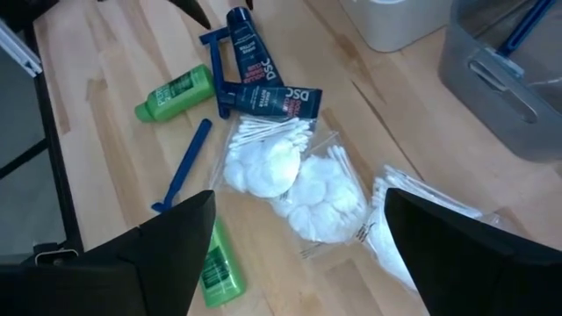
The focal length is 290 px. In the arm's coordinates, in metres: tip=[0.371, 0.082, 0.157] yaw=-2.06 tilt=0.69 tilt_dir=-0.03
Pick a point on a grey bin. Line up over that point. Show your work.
Grey bin: pixel (514, 101)
Spot straight below the gripper: (350, 219)
Offset right in the image ≈ 0.115 m
Offset up in the image ≈ 0.075 m
Image right, in the arm's axes = (cos(yaw), sin(yaw)) = (cos(-2.06), sin(-2.06)) = (-0.470, -0.883)
Image up, in the arm's axes = (-sin(yaw), cos(yaw)) = (0.883, -0.470)
Move = offset right × image right + offset up × image up = 0.115 × (-0.470, -0.883) + 0.075 × (0.883, -0.470) = (0.012, -0.137) m
New position = tip + move = (0.371, 0.082) + (0.012, -0.137) = (0.383, -0.055) m
Length of the move = √(0.012² + (-0.137)²) = 0.138 m
Lined up already (within 0.02 m)? 0.138 ≥ 0.02, so no
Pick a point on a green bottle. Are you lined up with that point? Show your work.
Green bottle: pixel (190, 89)
Spot straight below the gripper: (350, 219)
Offset right in the image ≈ -0.164 m
Offset up in the image ≈ 0.142 m
Image right, in the arm's axes = (cos(yaw), sin(yaw)) = (cos(-2.06), sin(-2.06)) = (-0.470, -0.883)
Image up, in the arm's axes = (-sin(yaw), cos(yaw)) = (0.883, -0.470)
Move = offset right × image right + offset up × image up = -0.164 × (-0.470, -0.883) + 0.142 × (0.883, -0.470) = (0.202, 0.078) m
New position = tip + move = (0.371, 0.082) + (0.202, 0.078) = (0.573, 0.160) m
Length of the move = √(0.202² + 0.078²) = 0.217 m
Lined up (within 0.02 m)? 0.217 ≥ 0.02, so no
